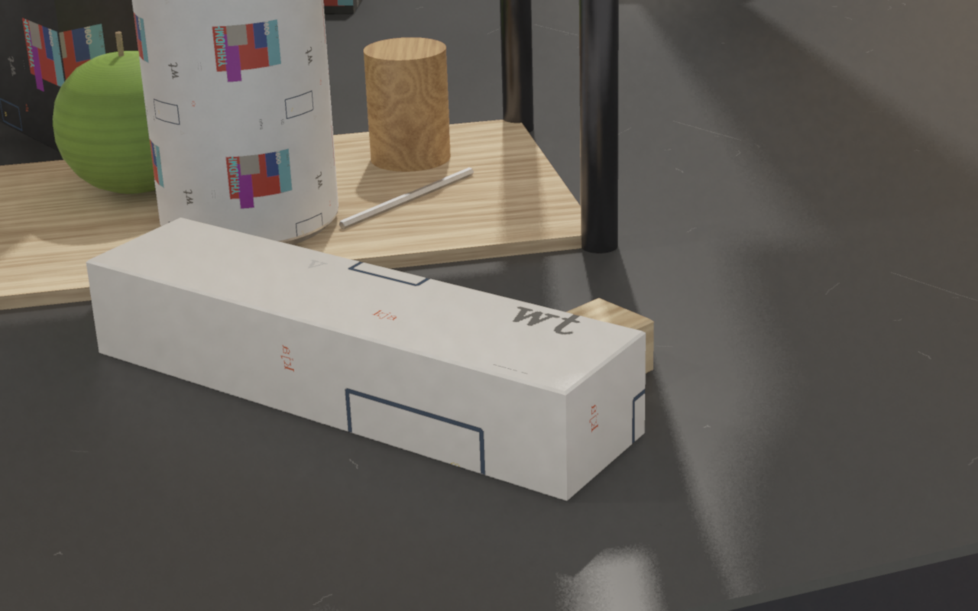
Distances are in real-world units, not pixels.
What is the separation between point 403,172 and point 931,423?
295 millimetres

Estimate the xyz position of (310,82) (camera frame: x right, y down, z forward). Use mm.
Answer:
(-70, -87, 628)

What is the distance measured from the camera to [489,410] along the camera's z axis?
47.8 centimetres

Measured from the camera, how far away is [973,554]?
1.467 ft

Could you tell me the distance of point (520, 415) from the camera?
0.472m

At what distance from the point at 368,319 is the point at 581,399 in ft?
0.262

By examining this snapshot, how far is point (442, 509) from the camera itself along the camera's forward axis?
473 mm

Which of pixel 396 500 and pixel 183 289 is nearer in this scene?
pixel 396 500

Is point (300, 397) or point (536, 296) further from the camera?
point (536, 296)

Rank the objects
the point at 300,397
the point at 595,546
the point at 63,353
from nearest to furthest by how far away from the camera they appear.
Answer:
the point at 595,546
the point at 300,397
the point at 63,353

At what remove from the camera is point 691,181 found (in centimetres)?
71.7

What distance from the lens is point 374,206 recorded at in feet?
2.248

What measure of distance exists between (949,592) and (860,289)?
17.9cm

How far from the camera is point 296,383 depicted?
0.522 m

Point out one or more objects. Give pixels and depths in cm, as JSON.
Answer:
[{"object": "cylinder", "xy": [407, 104], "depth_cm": 71.0}]

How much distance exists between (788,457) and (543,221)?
200 mm

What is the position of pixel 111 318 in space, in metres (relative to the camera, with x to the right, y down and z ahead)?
(-0.132, 0.004, 0.563)

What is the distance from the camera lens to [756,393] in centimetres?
53.3
